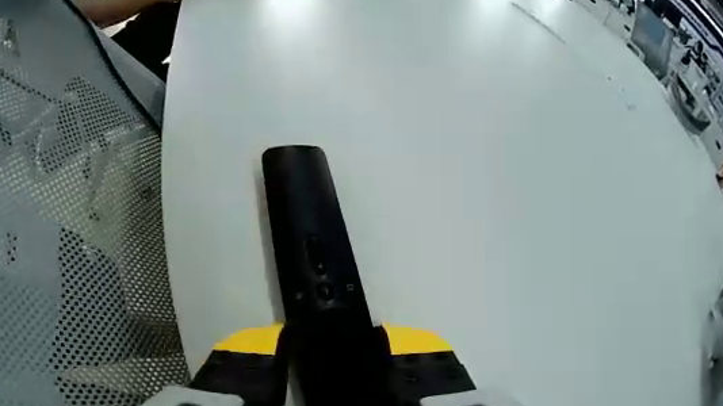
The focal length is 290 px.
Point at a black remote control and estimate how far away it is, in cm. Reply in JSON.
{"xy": [340, 353], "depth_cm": 10.3}
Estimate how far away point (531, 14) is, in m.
0.344
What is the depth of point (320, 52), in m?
0.235
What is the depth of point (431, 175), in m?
0.166
